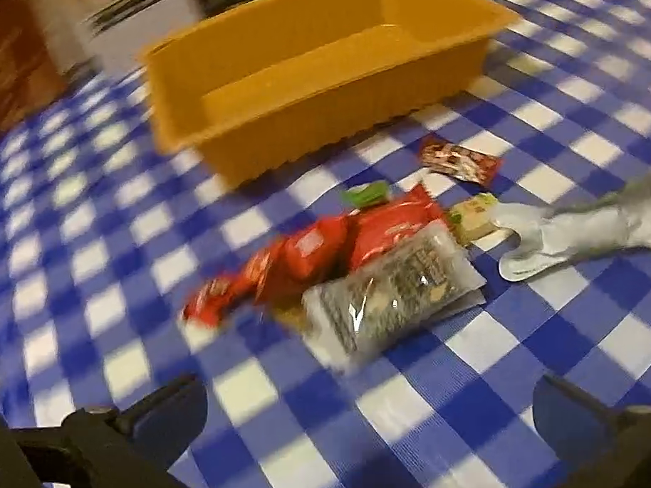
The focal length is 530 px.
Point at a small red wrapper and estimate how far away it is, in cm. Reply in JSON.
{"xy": [460, 160], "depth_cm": 33.3}
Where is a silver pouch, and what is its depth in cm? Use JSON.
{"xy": [592, 227], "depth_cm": 26.6}
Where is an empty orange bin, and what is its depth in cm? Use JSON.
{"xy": [271, 135], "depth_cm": 34.7}
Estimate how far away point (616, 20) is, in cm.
45.8
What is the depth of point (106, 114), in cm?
49.6
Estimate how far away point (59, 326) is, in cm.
30.7
